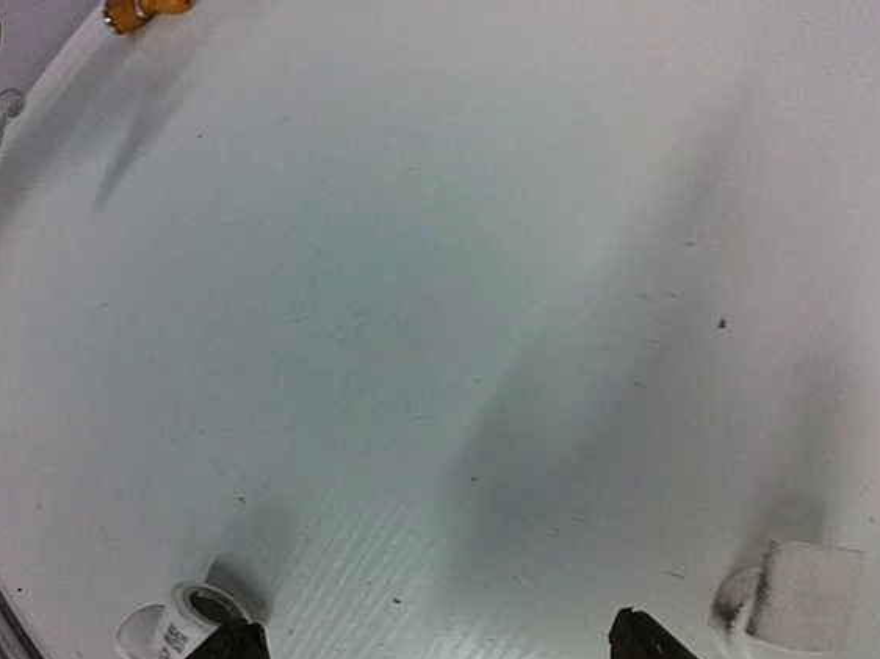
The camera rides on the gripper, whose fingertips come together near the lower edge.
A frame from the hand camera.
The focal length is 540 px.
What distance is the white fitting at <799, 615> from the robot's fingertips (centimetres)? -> Approximately 10.2 cm
